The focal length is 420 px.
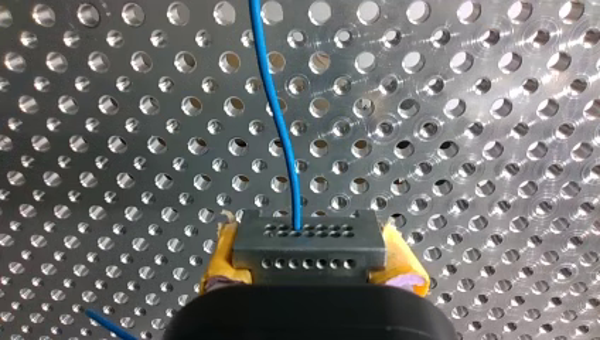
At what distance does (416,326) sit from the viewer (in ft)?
0.244

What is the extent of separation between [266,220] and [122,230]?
14.5 cm

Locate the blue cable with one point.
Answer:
[279, 121]

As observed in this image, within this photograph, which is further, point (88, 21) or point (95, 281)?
point (95, 281)

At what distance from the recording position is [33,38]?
0.193m

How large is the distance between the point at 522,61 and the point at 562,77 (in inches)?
0.74

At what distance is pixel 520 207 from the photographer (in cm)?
21.2

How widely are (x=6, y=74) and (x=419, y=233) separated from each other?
216 mm

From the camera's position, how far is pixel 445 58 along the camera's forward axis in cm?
18.2

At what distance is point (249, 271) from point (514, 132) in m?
0.143

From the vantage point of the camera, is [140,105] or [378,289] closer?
[378,289]

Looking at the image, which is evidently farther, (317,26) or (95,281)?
(95,281)

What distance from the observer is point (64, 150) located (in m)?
0.216

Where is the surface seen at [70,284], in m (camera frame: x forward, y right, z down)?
(0.261, -0.141, 0.062)

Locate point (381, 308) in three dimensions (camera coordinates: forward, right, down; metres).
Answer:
(0.078, 0.014, 0.023)

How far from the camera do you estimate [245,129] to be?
0.204m

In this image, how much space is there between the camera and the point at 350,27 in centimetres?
17.9

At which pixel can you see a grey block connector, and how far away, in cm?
(309, 248), 11.4 cm

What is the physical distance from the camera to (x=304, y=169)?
0.699ft
